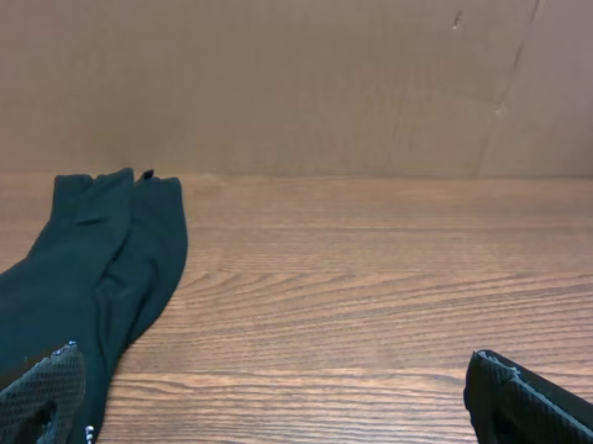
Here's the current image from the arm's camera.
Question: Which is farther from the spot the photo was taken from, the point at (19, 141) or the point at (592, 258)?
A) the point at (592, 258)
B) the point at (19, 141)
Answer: B

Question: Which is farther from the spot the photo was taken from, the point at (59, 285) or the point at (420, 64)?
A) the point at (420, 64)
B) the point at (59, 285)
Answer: A

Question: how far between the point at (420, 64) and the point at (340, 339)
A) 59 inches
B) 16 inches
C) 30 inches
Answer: B

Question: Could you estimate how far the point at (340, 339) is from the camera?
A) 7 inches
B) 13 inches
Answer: B

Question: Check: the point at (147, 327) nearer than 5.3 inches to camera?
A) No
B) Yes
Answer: A

